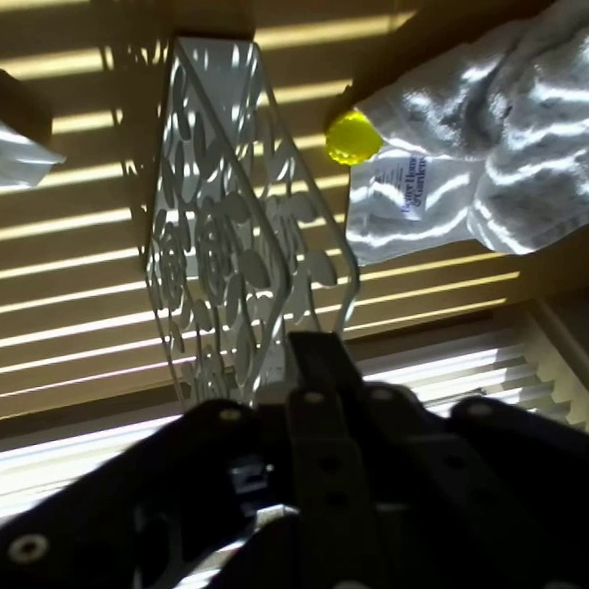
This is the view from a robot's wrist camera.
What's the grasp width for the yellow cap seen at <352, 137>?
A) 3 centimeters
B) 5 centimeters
A) 3 centimeters
